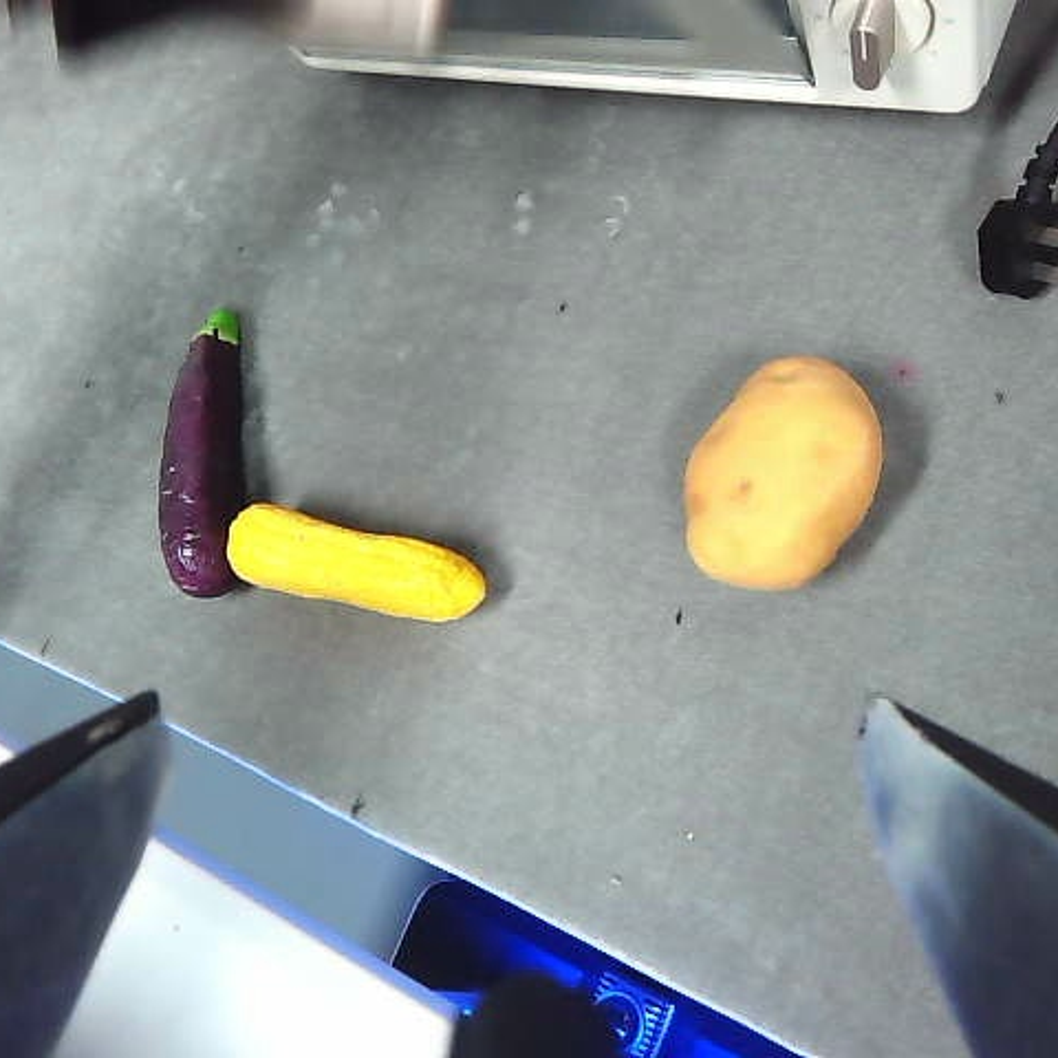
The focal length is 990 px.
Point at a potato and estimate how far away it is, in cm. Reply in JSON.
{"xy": [781, 472], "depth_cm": 35.2}
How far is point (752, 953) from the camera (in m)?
0.36
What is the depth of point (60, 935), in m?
0.10
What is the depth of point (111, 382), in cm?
58.9
